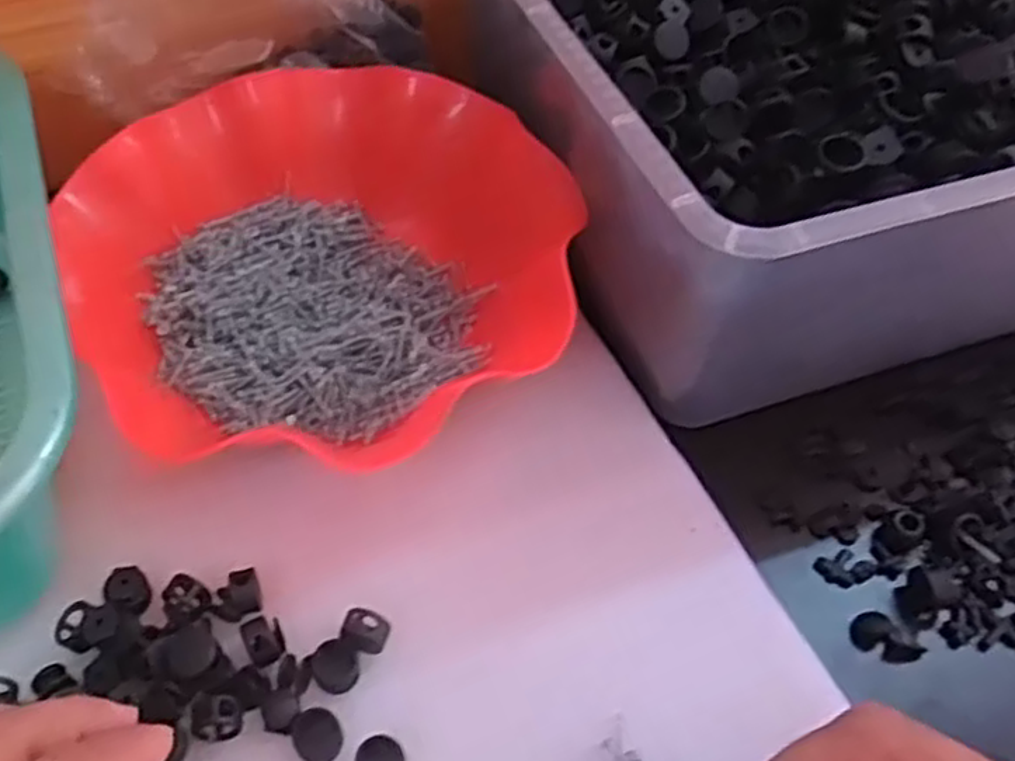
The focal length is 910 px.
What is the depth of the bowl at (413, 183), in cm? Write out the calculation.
Endpoints: (49, 223), (585, 223)
True span ≈ 24.3 cm
Span in pixels = 585 − 49 = 536 px
Depth = focal length × true span / span in pixels = 910 × 24.3 / 536 = 41.3 cm
